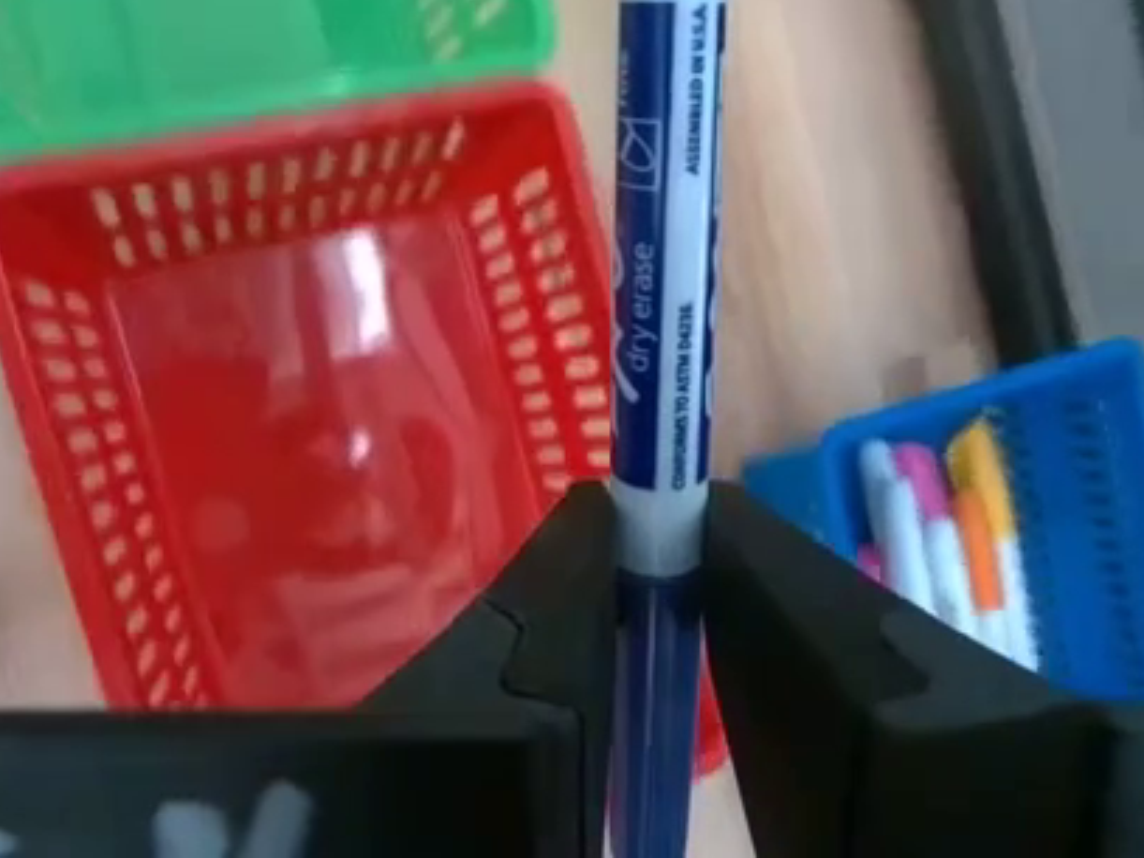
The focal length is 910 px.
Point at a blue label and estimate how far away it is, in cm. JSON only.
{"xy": [642, 127], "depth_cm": 8.5}
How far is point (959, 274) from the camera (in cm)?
30.3
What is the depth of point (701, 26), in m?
0.082
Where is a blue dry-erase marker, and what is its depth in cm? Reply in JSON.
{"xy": [650, 803], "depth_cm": 10.2}
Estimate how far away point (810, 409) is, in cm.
27.8
